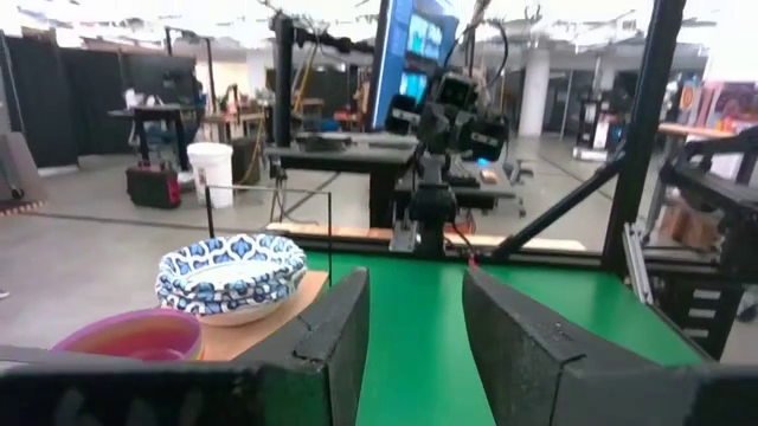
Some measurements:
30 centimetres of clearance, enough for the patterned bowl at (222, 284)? yes
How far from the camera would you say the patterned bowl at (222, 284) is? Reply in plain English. Seen from the camera, the patterned bowl at (222, 284) lies at a depth of 16.5 inches.
